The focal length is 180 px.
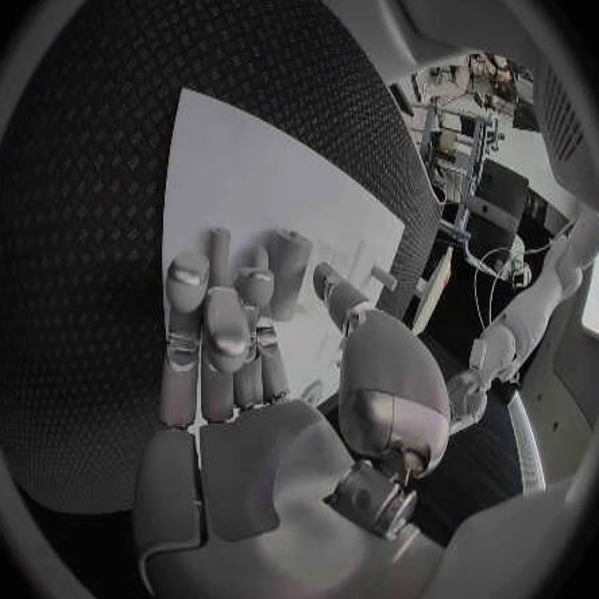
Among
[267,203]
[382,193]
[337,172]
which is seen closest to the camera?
[267,203]

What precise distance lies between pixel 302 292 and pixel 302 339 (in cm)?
6.6

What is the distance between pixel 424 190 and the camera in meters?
0.340

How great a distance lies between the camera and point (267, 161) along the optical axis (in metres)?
0.119

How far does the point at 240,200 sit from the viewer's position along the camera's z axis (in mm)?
119

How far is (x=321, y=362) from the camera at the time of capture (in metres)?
0.316

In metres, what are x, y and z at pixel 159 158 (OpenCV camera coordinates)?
(-0.086, -0.070, 0.077)

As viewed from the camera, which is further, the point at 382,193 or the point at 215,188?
the point at 382,193

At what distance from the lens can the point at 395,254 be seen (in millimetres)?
353

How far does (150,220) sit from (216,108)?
0.073 metres

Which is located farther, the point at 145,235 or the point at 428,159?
the point at 428,159

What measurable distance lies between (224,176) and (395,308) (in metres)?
0.569

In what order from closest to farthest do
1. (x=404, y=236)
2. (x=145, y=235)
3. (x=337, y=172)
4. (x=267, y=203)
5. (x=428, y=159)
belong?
(x=145, y=235)
(x=267, y=203)
(x=337, y=172)
(x=404, y=236)
(x=428, y=159)

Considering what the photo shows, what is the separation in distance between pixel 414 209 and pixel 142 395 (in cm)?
52.3

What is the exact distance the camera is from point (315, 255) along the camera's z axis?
190 mm

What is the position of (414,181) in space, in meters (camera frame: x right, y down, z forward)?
(0.234, -0.188, 0.290)

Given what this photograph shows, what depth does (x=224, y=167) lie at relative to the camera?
0.102 m

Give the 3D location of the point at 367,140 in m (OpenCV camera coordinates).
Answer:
(0.083, -0.150, 0.174)

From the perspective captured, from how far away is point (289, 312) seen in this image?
15.1 centimetres

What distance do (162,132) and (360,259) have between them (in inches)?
9.73

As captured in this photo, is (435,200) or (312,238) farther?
(435,200)

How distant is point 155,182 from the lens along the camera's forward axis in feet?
0.267

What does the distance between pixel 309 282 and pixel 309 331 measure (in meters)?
0.069
